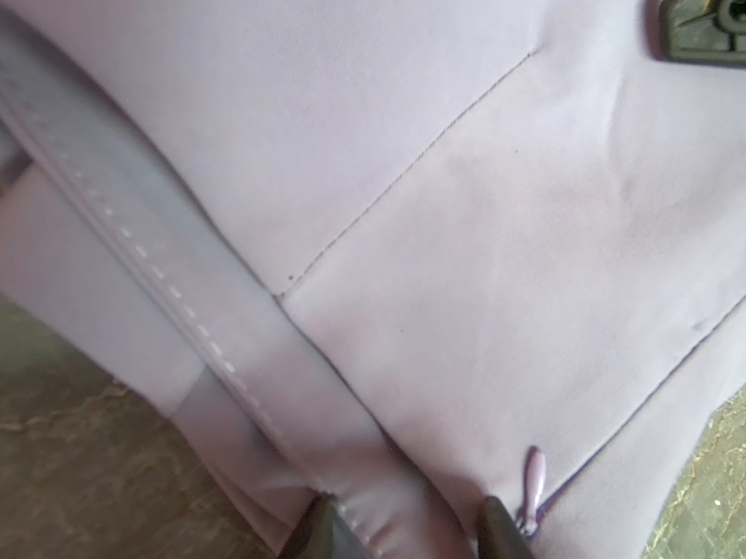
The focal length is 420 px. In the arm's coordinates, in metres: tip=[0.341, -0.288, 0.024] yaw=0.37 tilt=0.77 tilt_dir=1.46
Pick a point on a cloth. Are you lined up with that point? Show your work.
Cloth: at (419, 237)
Spot straight below the gripper: (399, 514)
Gap right in the picture ~ -0.001 m
Gap up in the picture ~ 0.061 m
Picture right, in the arm's axes = (cos(yaw), sin(yaw)) = (cos(0.37), sin(0.37)) = (0.932, 0.362)
Picture up, in the arm's axes = (-sin(yaw), cos(yaw)) = (-0.362, 0.932)
Move = gap right * picture right + gap up * picture up = -0.001 * (0.932, 0.362) + 0.061 * (-0.362, 0.932) = (-0.023, 0.056) m
New position = tip + move = (0.341, -0.288) + (-0.023, 0.056) = (0.318, -0.232) m
Distance to move = sqrt((-0.023)**2 + 0.056**2) = 0.061 m
Lined up (within 0.02 m)? 0.061 >= 0.02, so no
